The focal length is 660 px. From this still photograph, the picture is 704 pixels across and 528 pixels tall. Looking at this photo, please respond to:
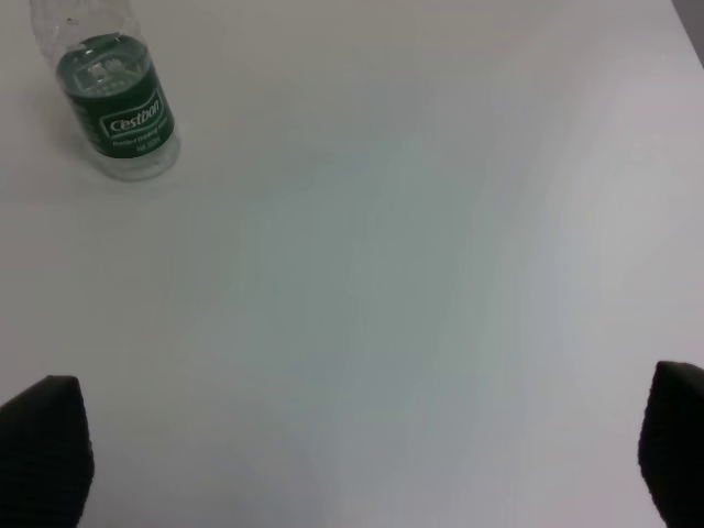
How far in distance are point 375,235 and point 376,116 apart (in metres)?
0.111

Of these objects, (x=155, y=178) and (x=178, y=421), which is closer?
(x=178, y=421)

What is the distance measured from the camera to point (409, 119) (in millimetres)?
470

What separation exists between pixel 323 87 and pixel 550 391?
0.278m

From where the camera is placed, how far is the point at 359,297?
38.1 cm

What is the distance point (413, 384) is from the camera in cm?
34.7

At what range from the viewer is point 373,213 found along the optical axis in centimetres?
41.9

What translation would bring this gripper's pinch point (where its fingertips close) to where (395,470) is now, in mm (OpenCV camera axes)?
(17, 67, 201)

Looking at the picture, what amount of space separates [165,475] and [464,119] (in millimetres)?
303

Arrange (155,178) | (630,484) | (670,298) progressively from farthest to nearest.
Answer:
(155,178) > (670,298) > (630,484)

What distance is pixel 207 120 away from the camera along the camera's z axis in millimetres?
476

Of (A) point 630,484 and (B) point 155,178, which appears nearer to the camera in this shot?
(A) point 630,484

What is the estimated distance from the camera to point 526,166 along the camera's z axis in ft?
1.437

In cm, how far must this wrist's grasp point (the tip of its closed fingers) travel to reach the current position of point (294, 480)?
21.4

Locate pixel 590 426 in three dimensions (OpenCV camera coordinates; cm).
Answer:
(11.9, 7.8, 33.0)

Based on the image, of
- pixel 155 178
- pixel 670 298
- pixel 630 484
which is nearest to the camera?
pixel 630 484

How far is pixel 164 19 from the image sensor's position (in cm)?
55.1

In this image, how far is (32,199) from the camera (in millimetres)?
434

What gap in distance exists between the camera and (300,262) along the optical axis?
398 millimetres

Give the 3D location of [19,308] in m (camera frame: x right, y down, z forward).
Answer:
(-0.189, 0.023, 0.384)

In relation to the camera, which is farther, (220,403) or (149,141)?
(149,141)

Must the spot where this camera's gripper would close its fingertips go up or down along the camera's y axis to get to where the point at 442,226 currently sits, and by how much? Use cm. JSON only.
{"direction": "up", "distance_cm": 5.7}

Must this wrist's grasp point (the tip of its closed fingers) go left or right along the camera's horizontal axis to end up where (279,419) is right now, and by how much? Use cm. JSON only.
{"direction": "left", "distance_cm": 4.0}

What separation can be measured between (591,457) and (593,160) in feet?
0.672

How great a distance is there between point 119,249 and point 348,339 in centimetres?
15.6

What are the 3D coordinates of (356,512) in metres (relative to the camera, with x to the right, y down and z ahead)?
(0.003, 0.113, 0.309)

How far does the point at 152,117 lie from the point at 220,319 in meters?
0.130
